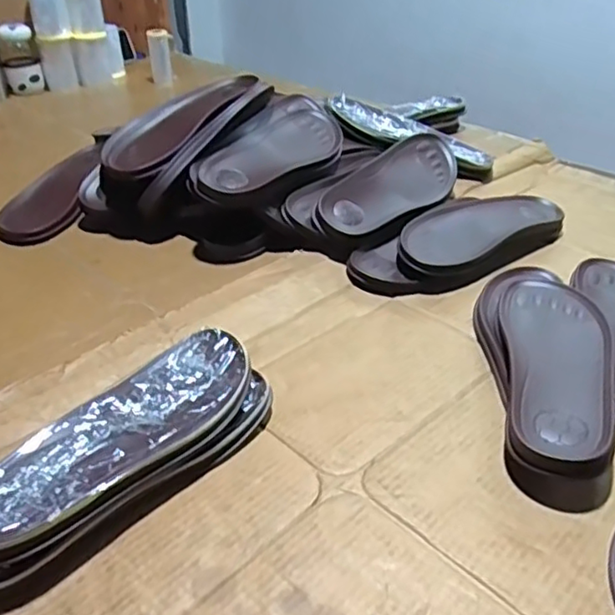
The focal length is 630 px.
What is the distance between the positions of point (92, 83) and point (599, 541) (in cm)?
133.2

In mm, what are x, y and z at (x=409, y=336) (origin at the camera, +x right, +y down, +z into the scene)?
(103, 29, 633)

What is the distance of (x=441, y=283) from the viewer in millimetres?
701

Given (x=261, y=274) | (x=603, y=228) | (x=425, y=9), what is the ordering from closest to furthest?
1. (x=261, y=274)
2. (x=603, y=228)
3. (x=425, y=9)

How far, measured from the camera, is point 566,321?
1.950 ft

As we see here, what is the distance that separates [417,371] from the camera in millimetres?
584

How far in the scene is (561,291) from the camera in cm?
62.6

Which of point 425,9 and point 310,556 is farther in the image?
point 425,9

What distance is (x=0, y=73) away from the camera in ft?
4.125

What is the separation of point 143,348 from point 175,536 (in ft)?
0.665

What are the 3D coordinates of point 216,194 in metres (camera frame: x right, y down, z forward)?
(-0.101, -0.125, 0.697)

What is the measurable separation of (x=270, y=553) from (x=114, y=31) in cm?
128.2

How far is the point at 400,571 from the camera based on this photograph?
40.4cm

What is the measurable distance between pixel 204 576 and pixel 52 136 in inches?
35.00

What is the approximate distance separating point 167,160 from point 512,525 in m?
0.531

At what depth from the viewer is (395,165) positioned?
2.626 ft

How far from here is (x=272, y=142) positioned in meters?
0.793

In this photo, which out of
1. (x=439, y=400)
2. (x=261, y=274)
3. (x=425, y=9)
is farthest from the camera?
(x=425, y=9)

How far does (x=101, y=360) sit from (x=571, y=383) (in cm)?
40.4

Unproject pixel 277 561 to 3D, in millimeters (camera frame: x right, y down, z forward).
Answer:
(-19, 167, 414)

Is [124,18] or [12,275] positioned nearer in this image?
[12,275]

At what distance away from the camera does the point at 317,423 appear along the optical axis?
0.521 m

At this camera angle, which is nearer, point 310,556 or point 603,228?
point 310,556
